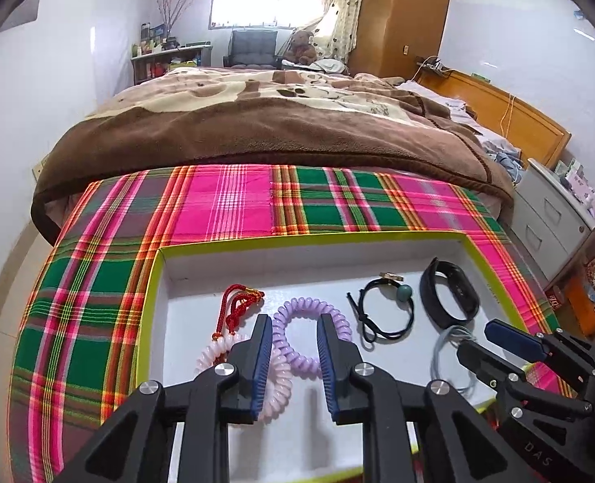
How far is point 172,203 from where the picture was taken? Report lengths in inches.
9.6 inches
How far is point 206,62 from where the picture was taken? Report lengths in inches.
76.2 inches
What's the distance to point 320,399 from the camera position? Report lengths in inches.
5.1 inches
Not the pixel distance, the real one: how far is point 466,100 from point 345,186? Report lengths in inches.
70.4 inches
Could you work out the distance between point 172,203 and point 105,304? Report lengths in inches.
5.2 inches
Distance from camera: which is greater, point 345,186 or point 289,455?
point 345,186
